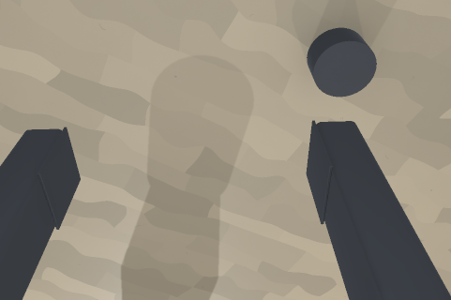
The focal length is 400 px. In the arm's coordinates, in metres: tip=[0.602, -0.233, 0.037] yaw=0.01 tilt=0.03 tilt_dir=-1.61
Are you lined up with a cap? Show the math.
Cap: at (340, 62)
Spot straight below the gripper: (201, 22)
Gap right in the image ≈ 0.073 m
Gap up in the image ≈ -0.017 m
Image right, in the arm's axes = (cos(yaw), sin(yaw)) = (cos(0.01), sin(0.01)) = (1.000, 0.010)
Image up, in the arm's axes = (-sin(yaw), cos(yaw)) = (-0.010, 1.000)
Move = gap right * image right + gap up * image up = 0.073 * (1.000, 0.010) + (-0.017) * (-0.010, 1.000) = (0.073, -0.016) m
Goal = tip + move = (0.602, -0.233) + (0.073, -0.016) = (0.675, -0.249) m
Distance to move = sqrt(0.073^2 + (-0.016)^2) = 0.075 m
Lined up (within 0.02 m)? 0.075 >= 0.02, so no
